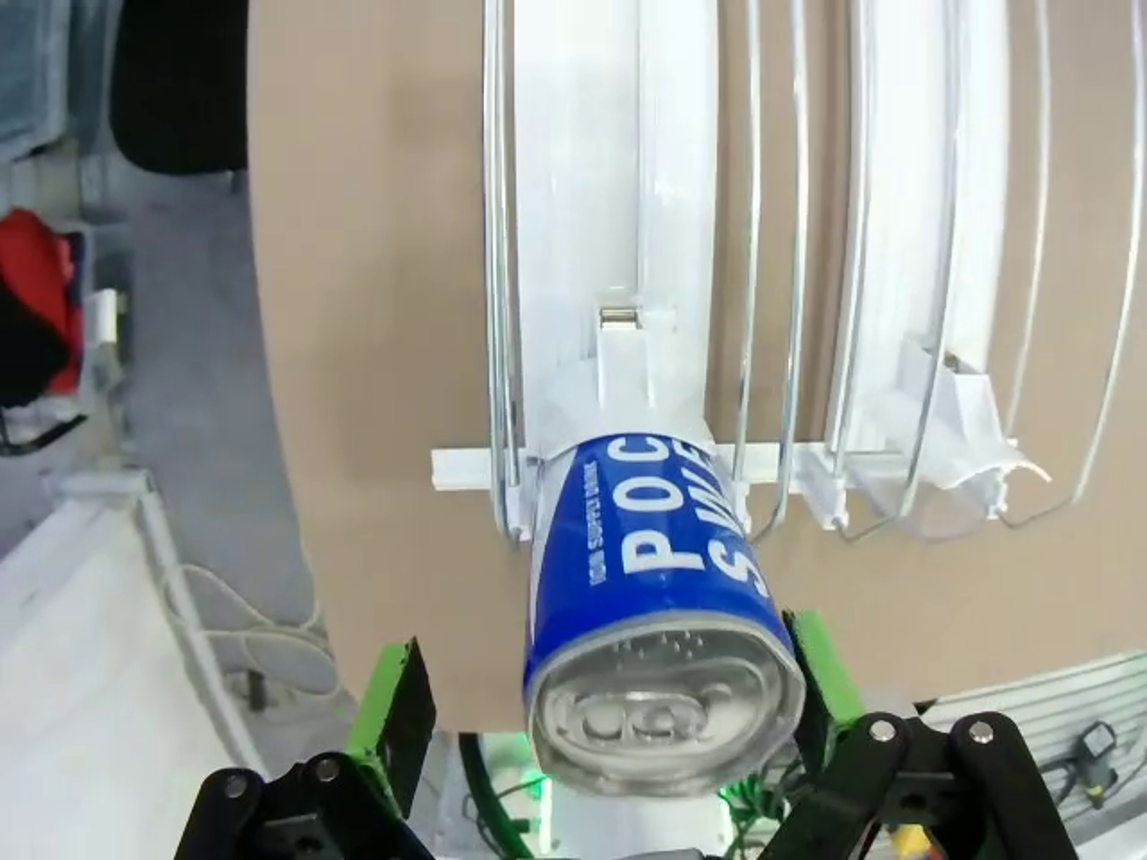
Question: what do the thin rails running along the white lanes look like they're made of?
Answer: They look like shiny metal wire.

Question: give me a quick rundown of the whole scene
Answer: A gripper with black and green fingers is positioned around a blue and white can at the end of a white lane with wire rails. A second, similar lane sits next to it with no can at its end, both over a brown surface. Around the edges there's a grey floor, some cables and other workspace clutter.

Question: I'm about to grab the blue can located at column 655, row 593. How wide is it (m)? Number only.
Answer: 0.045

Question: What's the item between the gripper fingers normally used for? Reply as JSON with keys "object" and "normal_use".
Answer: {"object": "drink can", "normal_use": "holding a beverage for someone to drink"}

